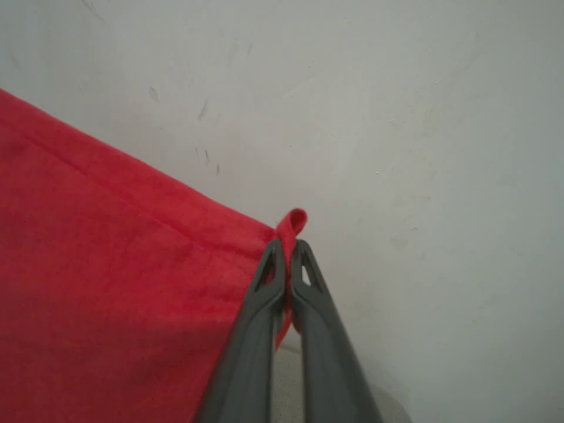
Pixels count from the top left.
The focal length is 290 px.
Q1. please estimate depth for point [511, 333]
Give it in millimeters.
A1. Roughly 445 mm.

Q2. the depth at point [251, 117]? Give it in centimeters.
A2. It's roughly 34.1 cm from the lens.

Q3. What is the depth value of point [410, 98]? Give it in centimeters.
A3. 30.0 cm or so.

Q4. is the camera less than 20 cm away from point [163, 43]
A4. no

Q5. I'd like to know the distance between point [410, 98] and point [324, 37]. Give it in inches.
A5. Approximately 4.3 in.

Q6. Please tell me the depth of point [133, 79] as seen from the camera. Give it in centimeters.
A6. It's roughly 34.5 cm from the lens.

